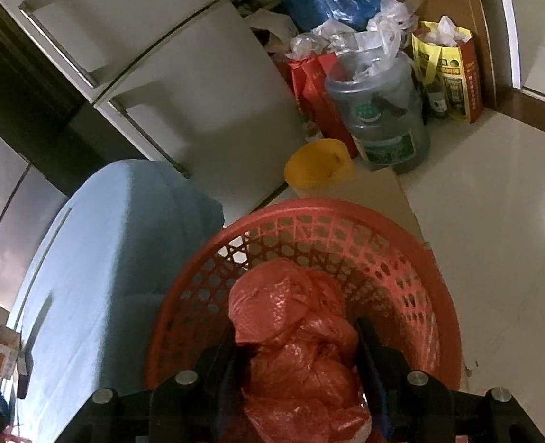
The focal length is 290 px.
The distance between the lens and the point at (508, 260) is 56.1 cm.
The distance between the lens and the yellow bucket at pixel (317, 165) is 84.4 cm.
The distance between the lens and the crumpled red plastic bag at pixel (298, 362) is 8.3 cm.
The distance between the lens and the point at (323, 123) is 97.8 cm.
